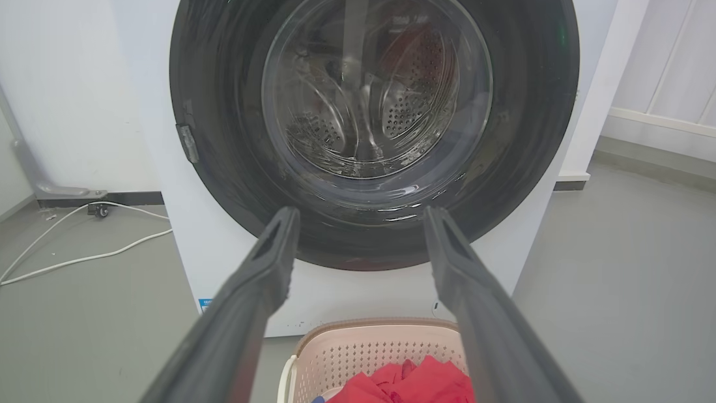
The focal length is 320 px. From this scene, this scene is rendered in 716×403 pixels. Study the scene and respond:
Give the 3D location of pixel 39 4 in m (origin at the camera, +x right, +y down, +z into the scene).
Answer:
(-0.806, -0.497, 0.767)

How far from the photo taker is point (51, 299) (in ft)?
2.442

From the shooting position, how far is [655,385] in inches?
22.93

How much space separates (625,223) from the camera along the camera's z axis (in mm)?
1051

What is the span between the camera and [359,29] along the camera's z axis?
15.49 inches

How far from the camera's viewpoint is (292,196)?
463 mm

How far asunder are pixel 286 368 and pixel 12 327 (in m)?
0.699

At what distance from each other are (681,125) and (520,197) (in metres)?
1.618

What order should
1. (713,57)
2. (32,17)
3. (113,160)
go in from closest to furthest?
1. (32,17)
2. (113,160)
3. (713,57)

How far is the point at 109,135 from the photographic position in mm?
972

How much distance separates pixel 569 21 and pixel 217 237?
0.544 meters

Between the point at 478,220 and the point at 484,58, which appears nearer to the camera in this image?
the point at 484,58

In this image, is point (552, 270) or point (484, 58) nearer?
point (484, 58)

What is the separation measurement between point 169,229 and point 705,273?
61.82 inches

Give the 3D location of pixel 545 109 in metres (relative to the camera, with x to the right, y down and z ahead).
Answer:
(0.237, -0.117, 0.393)

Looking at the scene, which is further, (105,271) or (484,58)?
(105,271)

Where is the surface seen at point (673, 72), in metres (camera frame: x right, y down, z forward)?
(1.429, -0.586, 1.334)

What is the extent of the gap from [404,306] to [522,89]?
42.9 cm

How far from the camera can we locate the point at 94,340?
2.153 feet

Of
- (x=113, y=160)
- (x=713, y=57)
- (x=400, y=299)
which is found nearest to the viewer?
(x=400, y=299)

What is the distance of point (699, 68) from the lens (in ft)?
4.170

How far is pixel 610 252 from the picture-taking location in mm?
928

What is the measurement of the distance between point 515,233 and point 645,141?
1.606 metres
